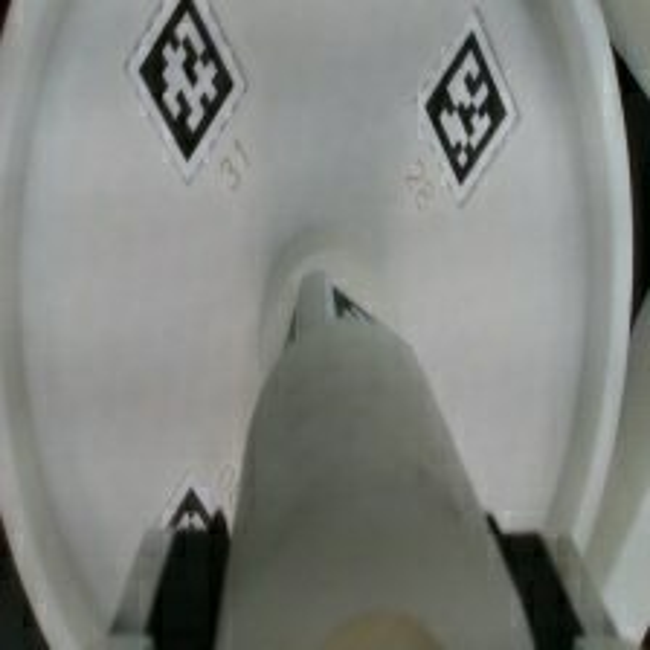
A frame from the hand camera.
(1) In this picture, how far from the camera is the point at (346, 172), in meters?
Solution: 0.149 meters
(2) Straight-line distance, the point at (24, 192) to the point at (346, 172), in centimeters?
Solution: 9.7 centimeters
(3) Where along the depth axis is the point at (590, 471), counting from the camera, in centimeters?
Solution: 16.2 centimeters
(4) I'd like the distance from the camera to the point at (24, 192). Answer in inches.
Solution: 5.3 inches
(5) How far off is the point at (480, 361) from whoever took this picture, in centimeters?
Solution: 16.3 centimeters
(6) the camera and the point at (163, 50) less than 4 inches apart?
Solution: nope
